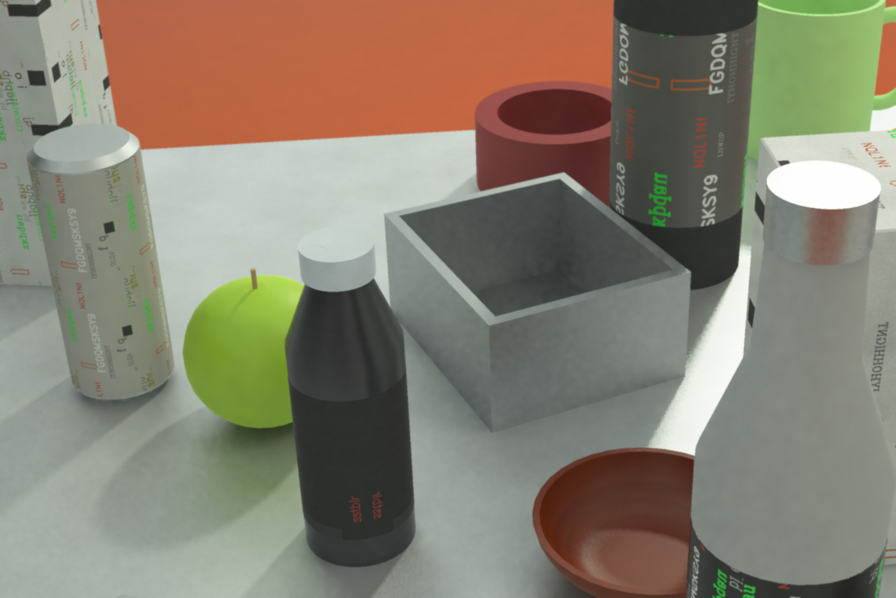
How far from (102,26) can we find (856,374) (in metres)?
2.978

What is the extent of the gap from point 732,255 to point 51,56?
39.2 centimetres

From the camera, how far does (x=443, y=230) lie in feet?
2.542

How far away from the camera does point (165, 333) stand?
2.376 feet

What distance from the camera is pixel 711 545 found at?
1.410 feet

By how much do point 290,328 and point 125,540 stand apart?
0.136m

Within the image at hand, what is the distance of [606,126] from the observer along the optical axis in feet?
2.902

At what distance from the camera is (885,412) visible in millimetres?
554

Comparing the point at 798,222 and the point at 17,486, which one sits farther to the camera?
the point at 17,486

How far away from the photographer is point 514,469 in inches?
26.02

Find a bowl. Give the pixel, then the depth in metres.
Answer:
(619,522), 0.618 metres

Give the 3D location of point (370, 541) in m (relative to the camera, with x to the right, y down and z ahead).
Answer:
(-0.033, 0.103, 0.599)

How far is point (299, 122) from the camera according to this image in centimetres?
265.1

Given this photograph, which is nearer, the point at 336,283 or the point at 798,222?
the point at 798,222

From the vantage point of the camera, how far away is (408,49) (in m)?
2.974

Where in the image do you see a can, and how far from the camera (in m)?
(102,260), 0.678 m

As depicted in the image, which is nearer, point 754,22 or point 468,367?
point 468,367

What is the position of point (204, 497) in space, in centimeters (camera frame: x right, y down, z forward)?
(-11.2, 9.1, 65.1)

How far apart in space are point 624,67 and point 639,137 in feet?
0.126
